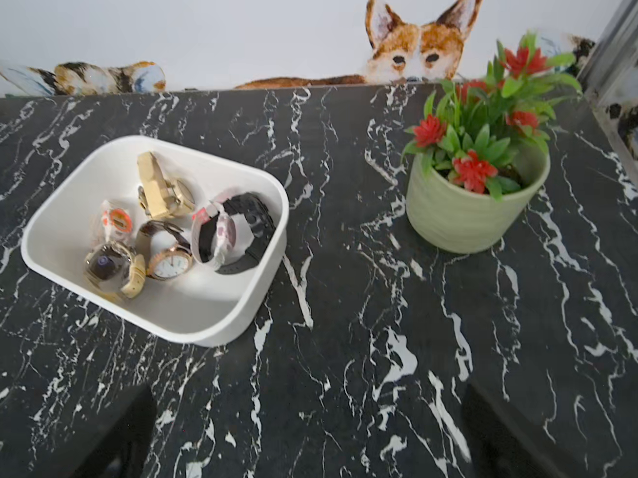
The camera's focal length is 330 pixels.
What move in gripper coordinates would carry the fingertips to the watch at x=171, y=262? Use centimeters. left: 14.4, down: 10.3 and forward: 21.3
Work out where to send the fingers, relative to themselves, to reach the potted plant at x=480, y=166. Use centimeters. right: 12.8, up: 0.5 and forward: 17.9
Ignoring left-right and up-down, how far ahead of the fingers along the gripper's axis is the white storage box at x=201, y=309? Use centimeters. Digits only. 19.0
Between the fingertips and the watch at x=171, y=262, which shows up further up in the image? the watch at x=171, y=262
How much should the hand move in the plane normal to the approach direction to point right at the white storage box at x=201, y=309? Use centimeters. left: 11.3 and down: 13.9
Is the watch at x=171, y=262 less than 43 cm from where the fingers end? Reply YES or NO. YES
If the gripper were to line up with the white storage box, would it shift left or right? left
